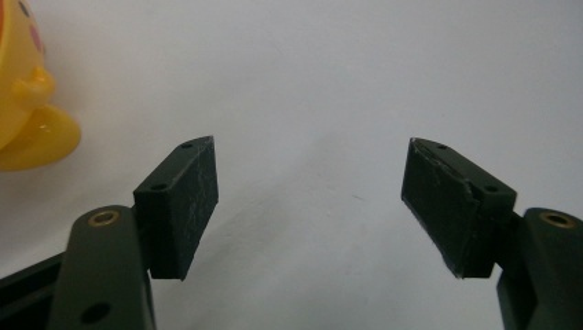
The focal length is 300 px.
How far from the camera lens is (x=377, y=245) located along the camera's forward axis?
145 millimetres

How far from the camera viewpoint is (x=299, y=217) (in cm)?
14.5

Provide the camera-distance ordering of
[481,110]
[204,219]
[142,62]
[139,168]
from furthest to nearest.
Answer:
[481,110] > [142,62] > [139,168] > [204,219]

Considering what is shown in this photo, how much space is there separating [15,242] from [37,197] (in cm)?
2.0

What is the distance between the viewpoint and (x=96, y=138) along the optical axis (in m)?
0.148

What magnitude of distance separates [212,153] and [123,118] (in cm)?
7.8

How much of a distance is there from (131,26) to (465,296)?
0.236 metres

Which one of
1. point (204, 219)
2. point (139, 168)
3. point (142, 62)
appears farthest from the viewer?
point (142, 62)

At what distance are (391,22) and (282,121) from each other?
0.397 ft

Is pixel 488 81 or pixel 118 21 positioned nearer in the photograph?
pixel 118 21

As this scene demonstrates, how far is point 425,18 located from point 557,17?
0.402 feet

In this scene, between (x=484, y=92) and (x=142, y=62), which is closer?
(x=142, y=62)

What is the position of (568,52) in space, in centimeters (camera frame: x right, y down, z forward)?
(21.5, -8.6, 22.9)

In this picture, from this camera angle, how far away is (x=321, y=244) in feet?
0.464

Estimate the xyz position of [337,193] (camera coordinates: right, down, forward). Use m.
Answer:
(0.024, 0.015, 0.154)

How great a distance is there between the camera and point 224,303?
126 millimetres

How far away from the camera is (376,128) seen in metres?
0.174

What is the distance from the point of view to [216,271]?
130mm

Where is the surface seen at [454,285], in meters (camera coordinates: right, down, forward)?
(0.079, 0.058, 0.141)

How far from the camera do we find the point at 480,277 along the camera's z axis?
0.258 ft

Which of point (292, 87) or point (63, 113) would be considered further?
point (292, 87)

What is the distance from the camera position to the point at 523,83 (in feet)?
0.685

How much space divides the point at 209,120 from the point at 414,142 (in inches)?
4.18
